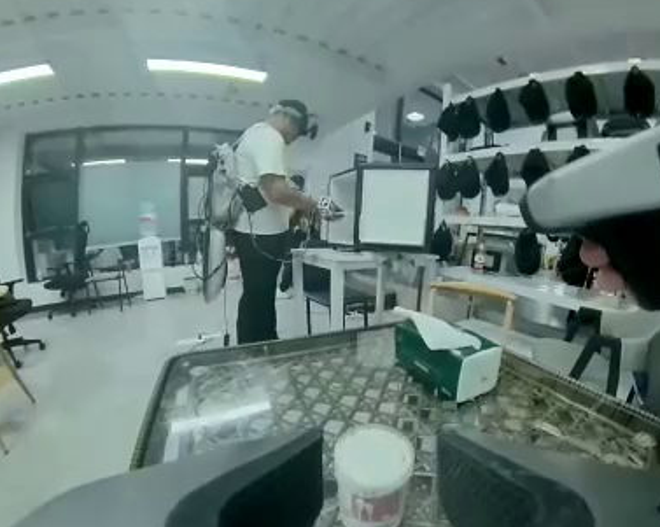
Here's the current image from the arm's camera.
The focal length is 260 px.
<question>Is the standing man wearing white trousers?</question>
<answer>No, they are dark.</answer>
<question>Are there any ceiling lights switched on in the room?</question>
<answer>Yes, there are bright lights on in the ceiling.</answer>
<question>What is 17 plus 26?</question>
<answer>17 plus 26 equals 43.</answer>
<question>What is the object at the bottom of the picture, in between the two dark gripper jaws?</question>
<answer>It is a white cup or tub with a reddish design on its side.</answer>
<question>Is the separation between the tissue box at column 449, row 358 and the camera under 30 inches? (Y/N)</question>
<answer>Y</answer>
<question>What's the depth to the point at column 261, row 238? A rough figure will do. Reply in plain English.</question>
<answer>The depth of the point at column 261, row 238 is 55 inches.</answer>
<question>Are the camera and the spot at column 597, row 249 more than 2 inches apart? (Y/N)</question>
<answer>Y</answer>
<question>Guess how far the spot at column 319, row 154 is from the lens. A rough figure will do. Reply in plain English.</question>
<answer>The camera sees the spot at column 319, row 154 at a depth of 183 inches.</answer>
